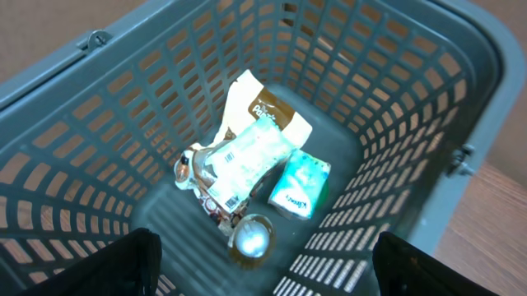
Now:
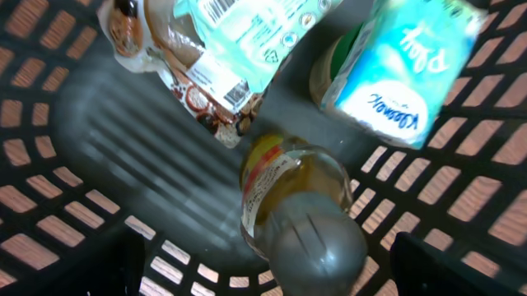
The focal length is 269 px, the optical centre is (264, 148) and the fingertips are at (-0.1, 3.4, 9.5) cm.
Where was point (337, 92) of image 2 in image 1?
[271, 194]
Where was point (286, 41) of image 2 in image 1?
[256, 176]
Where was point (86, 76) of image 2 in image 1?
[153, 193]
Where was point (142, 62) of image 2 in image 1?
[186, 185]
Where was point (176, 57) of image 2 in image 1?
[203, 182]
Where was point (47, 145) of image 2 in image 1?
[126, 228]
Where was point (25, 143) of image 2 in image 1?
[120, 224]
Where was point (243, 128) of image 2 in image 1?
[234, 222]
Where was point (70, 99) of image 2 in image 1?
[142, 204]
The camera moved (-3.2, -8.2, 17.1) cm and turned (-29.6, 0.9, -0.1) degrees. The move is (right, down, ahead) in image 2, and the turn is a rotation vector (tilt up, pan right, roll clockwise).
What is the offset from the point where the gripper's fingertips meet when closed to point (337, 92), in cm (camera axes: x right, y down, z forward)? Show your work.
In image 1: (271, 194)
Lens distortion: small
Corrected for the turn = (271, 194) rotated by (29.6, -0.9, 0.1) degrees = (267, 51)
Disparity in x = 267 − 337 = -70 px
Pixels from centre = 267 − 264 = 3 px
Depth = (focal length × move right − pixels from centre × move ahead) / disparity = (269 × (-3.2) − 3 × 17.1) / (-70) = (-860.8 − 51.3) / (-70) = -912.1 / (-70) = 13.0 cm
Right of the camera = (x − centre x) × depth / focal length = (337 − 264) × 13.0 / 269 = 3.5 cm
Down from the camera = (y − centre y) × depth / focal length = (92 − 148) × 13.0 / 269 = -2.7 cm
Offset = (right, down, depth) − fingertips = (3.5, -2.7, 13.0) − (-0.1, 3.4, 9.5) = (3.6, -6.1, 3.5) cm
Between the fingers? no
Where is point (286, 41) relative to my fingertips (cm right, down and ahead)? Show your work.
In image 1: (256, 176)
Lens distortion: small
Corrected for the turn = (256, 176) rotated by (29.6, -0.9, 0.1) degrees = (251, 30)
Disparity in x = 251 − 286 = -35 px
Pixels from centre = 251 − 264 = -13 px
Depth = (focal length × move right − pixels from centre × move ahead) / disparity = (269 × (-3.2) − (-13) × 17.1) / (-35) = (-860.8 − (-222.3)) / (-35) = -638.5 / (-35) = 18.2 cm
Right of the camera = (x − centre x) × depth / focal length = (286 − 264) × 18.2 / 269 = 1.5 cm
Down from the camera = (y − centre y) × depth / focal length = (41 − 148) × 18.2 / 269 = -7.2 cm
Offset = (right, down, depth) − fingertips = (1.5, -7.2, 18.2) − (-0.1, 3.4, 9.5) = (1.6, -10.6, 8.7) cm
Between the fingers? no
